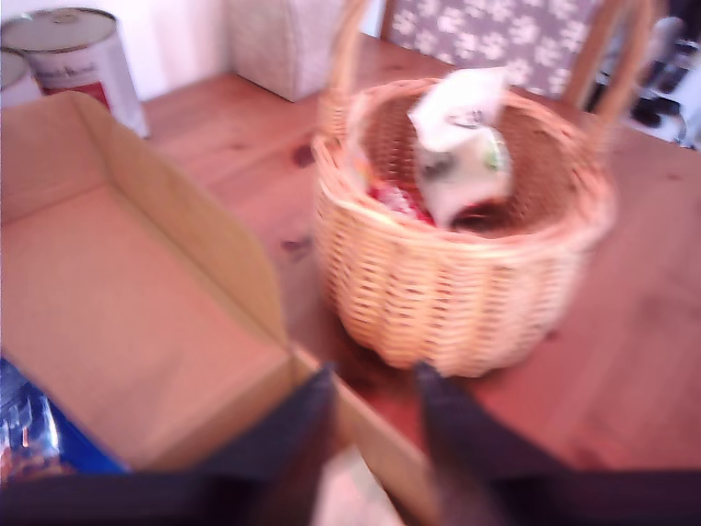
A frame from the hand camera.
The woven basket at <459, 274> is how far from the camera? 0.258 meters
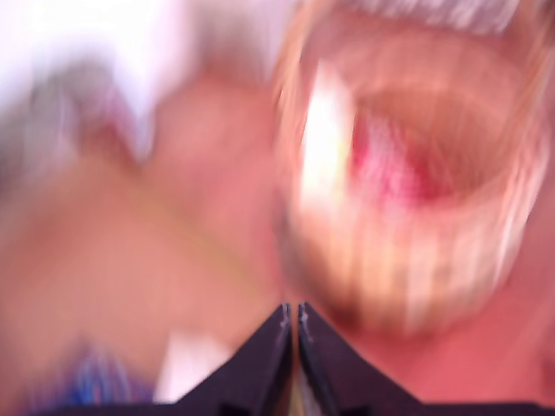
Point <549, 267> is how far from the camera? 0.301 meters
